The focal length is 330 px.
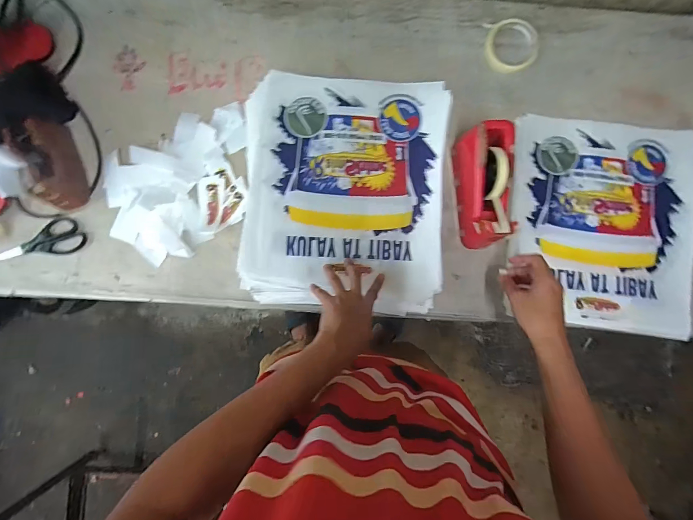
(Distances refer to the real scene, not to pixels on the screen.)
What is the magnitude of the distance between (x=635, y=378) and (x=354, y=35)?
63.22 inches

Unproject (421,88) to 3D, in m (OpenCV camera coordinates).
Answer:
(0.134, -0.309, 0.593)

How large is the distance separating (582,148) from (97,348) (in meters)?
1.832

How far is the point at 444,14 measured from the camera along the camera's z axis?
655 mm

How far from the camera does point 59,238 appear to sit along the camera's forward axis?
24.05 inches

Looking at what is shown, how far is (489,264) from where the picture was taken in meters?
0.629

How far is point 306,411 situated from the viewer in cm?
40.3

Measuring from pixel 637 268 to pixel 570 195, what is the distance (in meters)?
0.177

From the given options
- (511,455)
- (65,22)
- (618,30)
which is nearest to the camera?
(65,22)

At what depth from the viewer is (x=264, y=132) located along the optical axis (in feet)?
1.917

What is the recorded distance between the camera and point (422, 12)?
64.8cm

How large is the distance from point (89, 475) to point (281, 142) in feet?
4.701

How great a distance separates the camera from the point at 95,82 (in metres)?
0.612

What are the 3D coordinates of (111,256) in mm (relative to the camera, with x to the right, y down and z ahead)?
(-442, -6, 613)

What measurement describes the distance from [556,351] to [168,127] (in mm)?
745

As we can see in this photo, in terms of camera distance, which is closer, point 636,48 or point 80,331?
point 636,48

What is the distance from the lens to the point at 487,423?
138.5cm

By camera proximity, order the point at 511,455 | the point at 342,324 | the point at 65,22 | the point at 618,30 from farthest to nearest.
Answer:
the point at 511,455 → the point at 618,30 → the point at 65,22 → the point at 342,324

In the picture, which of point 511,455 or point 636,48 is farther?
point 511,455

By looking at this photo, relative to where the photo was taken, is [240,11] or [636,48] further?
[636,48]

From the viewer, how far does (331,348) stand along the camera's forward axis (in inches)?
16.50

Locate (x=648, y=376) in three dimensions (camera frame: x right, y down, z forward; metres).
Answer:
(1.170, 0.451, 1.314)

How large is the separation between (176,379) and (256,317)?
427mm
